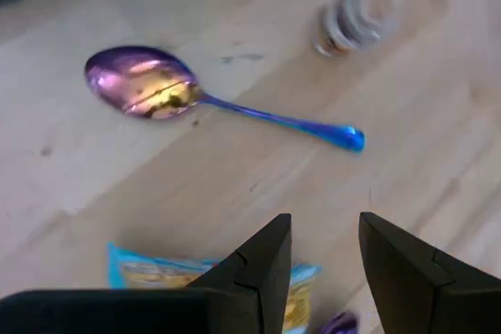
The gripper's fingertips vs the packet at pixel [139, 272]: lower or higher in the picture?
higher
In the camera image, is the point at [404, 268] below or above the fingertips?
below
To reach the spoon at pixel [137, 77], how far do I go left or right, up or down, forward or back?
10.7 cm left, then 4.6 cm up, then 9.4 cm forward
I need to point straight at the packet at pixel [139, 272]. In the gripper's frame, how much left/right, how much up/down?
9.8 cm left, then 5.5 cm down
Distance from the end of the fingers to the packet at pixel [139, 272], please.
11.9 cm
